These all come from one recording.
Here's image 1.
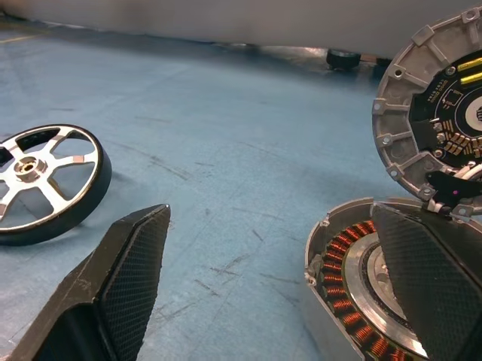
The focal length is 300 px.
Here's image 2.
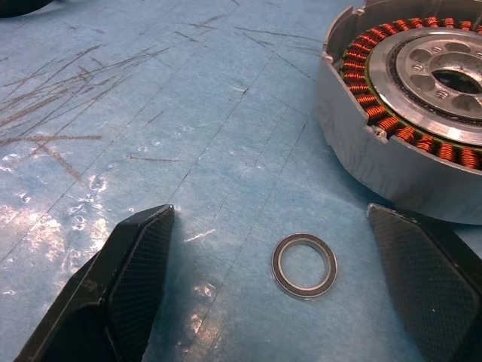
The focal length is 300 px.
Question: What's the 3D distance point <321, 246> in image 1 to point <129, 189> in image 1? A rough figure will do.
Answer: 13 centimetres.

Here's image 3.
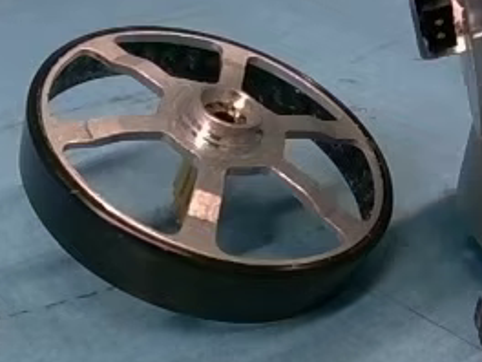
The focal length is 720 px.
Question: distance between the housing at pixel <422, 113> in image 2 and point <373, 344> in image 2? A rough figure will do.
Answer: 7 centimetres.

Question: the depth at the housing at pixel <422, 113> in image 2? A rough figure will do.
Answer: 9 centimetres.

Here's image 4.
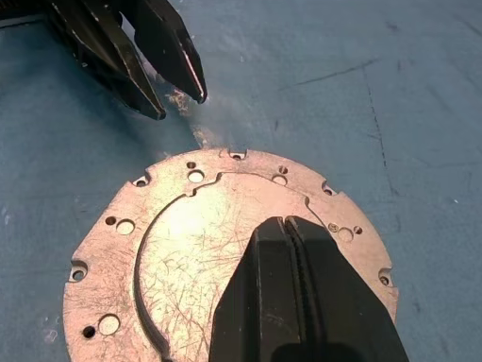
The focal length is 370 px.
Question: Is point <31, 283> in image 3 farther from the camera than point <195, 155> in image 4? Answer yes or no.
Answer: Yes.

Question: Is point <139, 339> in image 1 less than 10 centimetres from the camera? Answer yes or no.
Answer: Yes.

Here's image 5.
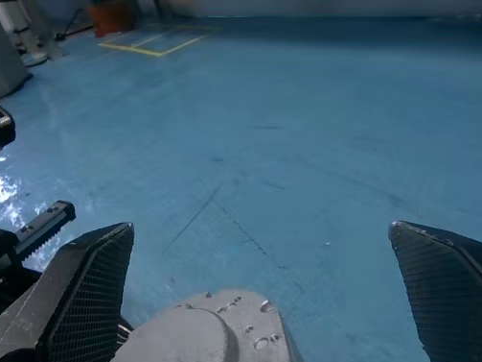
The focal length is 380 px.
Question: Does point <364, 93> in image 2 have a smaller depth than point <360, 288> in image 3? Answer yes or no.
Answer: Yes.

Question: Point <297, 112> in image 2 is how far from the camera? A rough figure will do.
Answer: 13 centimetres.

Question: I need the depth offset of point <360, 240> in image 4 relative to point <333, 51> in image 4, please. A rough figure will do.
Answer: -12 centimetres.

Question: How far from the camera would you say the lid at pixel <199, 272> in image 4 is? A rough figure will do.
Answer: 10 centimetres.

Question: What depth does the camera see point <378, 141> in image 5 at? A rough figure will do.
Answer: 30 centimetres.

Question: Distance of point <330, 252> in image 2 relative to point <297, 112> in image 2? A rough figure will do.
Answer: 6 centimetres.

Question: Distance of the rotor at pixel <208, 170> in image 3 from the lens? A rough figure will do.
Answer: 15 centimetres.

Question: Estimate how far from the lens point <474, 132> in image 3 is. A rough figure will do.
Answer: 17 centimetres.

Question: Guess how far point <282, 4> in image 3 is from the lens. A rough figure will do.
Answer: 34 centimetres.

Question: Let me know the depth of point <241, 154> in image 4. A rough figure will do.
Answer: 13 centimetres.

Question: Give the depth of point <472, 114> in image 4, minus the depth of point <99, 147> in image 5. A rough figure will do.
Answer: -19 centimetres.

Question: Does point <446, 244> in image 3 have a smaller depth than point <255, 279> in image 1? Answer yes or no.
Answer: No.

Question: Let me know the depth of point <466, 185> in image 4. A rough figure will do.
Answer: 19 centimetres.

